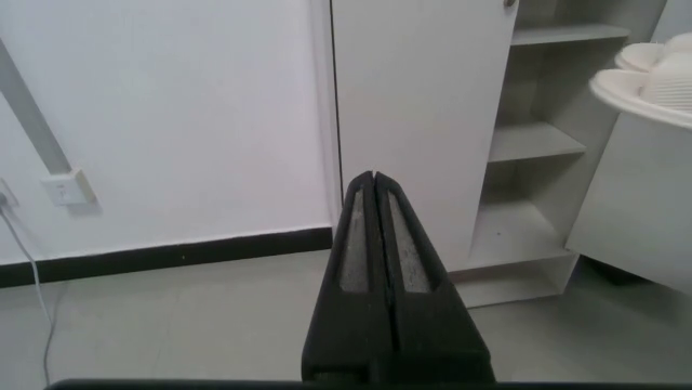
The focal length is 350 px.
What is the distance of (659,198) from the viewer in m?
0.528

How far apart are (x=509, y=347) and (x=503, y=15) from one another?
56.1cm

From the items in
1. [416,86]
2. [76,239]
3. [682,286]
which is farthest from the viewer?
[76,239]

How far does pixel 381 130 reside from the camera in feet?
1.513

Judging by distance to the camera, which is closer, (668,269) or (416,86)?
(416,86)

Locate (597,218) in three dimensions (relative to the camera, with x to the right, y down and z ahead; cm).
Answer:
(43.1, 3.5, 59.3)

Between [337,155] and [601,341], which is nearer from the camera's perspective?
[337,155]

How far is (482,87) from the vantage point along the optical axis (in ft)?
1.487

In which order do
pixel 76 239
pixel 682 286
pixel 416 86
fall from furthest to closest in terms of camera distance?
pixel 76 239, pixel 682 286, pixel 416 86

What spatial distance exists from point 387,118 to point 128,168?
21.07 inches

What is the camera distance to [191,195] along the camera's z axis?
2.412 ft

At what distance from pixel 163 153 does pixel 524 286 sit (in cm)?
78.4

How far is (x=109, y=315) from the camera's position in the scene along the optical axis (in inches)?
28.56

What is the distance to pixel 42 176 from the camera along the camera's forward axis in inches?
26.44

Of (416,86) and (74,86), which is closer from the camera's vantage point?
(416,86)

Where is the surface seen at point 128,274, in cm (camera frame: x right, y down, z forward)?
(-48.9, 17.4, 79.5)

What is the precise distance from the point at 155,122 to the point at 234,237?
11.25 inches

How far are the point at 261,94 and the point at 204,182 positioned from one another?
0.718 ft

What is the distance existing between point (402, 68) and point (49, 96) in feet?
2.006

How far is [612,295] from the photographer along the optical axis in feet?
2.399

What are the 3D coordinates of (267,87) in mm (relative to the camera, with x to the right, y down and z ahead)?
(-140, -202, 646)

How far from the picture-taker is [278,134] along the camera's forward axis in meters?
0.694

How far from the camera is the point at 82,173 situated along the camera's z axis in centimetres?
68.1
